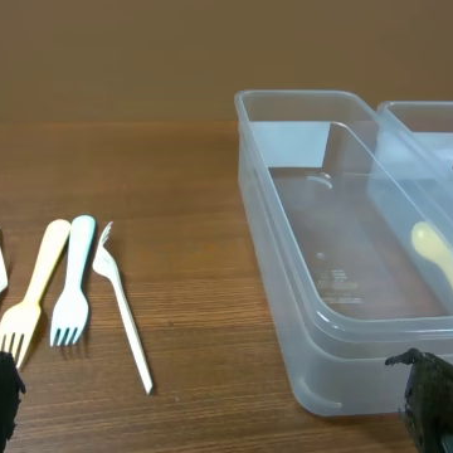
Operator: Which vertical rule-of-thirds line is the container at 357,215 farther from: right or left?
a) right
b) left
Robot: b) left
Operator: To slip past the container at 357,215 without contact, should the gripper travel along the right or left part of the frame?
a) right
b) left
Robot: b) left
